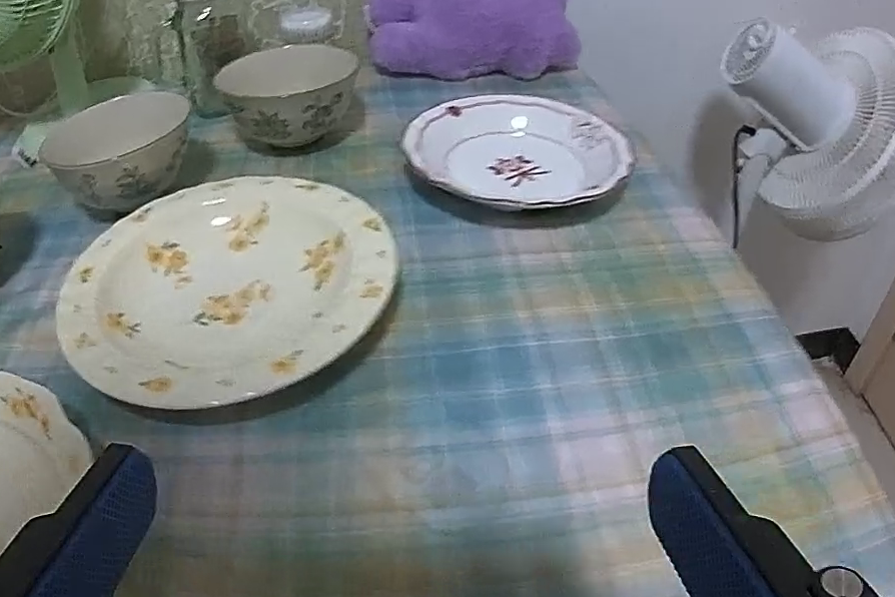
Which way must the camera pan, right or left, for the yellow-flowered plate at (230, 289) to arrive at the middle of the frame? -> left
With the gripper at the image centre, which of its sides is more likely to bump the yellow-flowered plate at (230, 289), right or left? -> left
